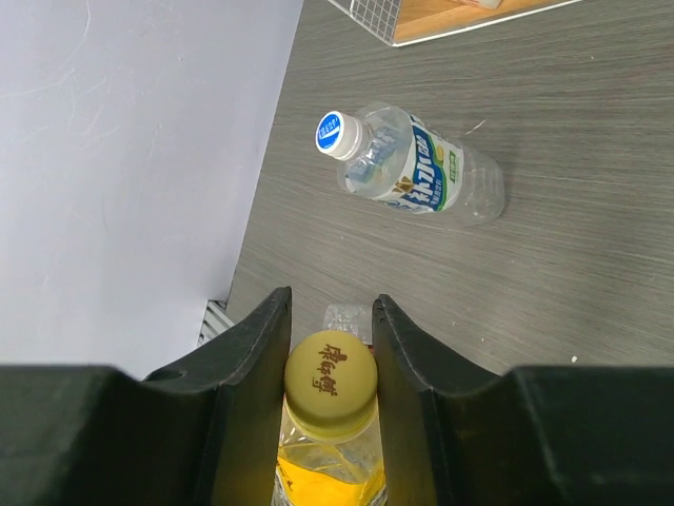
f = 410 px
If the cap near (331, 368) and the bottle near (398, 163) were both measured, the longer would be the bottle.
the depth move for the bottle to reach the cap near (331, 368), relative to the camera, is closer
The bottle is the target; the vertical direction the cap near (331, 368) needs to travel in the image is up.
